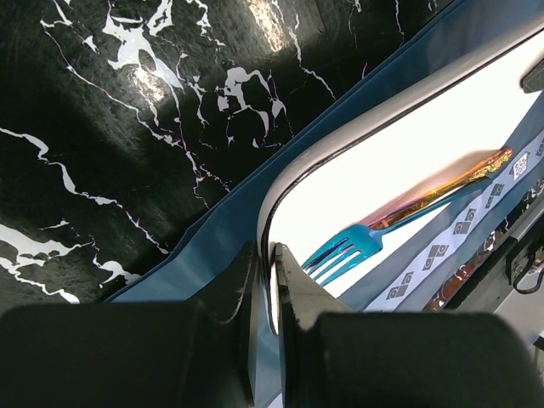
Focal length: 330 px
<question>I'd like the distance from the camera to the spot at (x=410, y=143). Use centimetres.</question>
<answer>approximately 19.5 centimetres</answer>
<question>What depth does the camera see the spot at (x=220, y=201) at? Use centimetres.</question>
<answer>approximately 19.5 centimetres</answer>
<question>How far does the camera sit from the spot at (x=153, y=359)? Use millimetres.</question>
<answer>approximately 32 millimetres</answer>
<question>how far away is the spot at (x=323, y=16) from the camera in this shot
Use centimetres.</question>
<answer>approximately 18.6 centimetres</answer>
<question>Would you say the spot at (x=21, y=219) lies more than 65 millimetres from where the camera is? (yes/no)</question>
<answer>yes</answer>
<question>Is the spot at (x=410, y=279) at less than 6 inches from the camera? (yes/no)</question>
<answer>no</answer>
